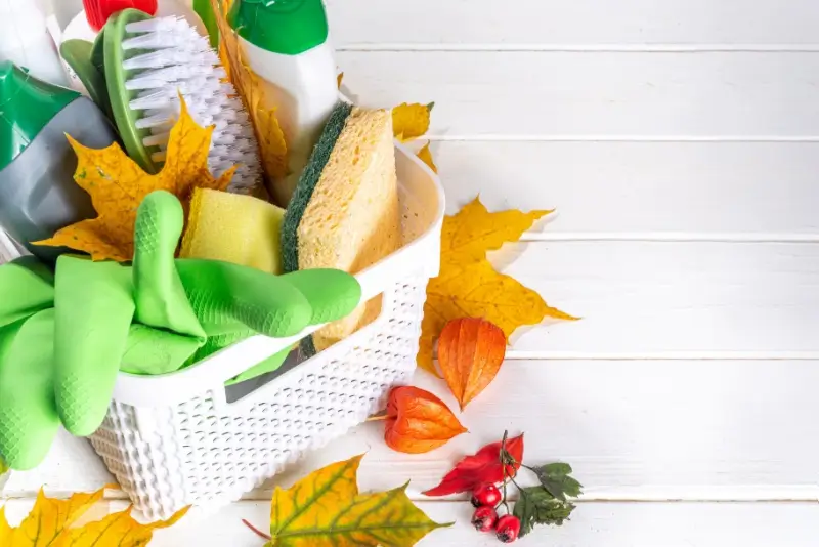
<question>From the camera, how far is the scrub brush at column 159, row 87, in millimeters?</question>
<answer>691 millimeters</answer>
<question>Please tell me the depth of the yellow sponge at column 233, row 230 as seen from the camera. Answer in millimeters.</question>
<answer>677 millimeters</answer>
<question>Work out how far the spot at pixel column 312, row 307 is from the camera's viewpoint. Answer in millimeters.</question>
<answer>601 millimeters</answer>
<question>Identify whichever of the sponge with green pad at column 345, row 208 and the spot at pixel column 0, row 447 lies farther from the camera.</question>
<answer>the sponge with green pad at column 345, row 208</answer>
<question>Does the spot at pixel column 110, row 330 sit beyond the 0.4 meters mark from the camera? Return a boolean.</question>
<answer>true</answer>
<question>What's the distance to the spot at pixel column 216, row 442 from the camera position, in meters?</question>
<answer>0.681 meters</answer>
